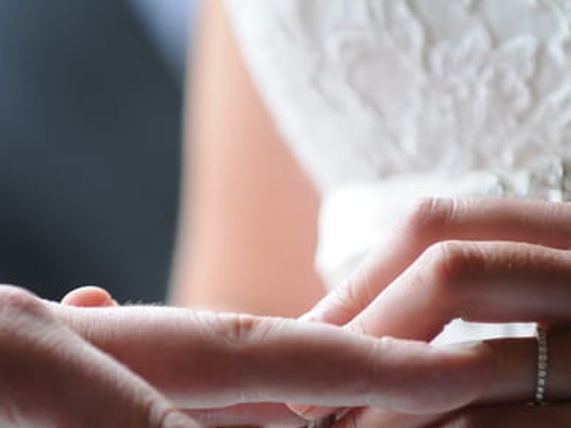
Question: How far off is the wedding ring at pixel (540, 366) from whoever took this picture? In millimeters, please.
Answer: 392 millimeters

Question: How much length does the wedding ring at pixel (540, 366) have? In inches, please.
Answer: 0.7 inches

